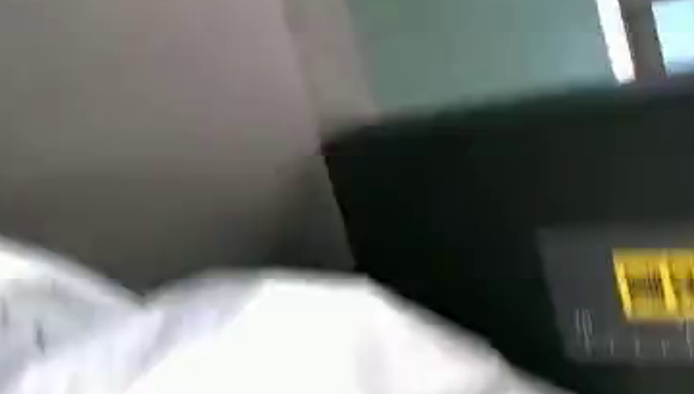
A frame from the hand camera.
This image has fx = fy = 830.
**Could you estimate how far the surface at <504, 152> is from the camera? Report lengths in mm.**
Approximately 300 mm.

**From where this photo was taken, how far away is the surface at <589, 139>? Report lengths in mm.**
Approximately 276 mm.

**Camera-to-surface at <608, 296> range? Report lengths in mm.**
Approximately 292 mm.

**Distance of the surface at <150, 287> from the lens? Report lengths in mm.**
Approximately 289 mm.

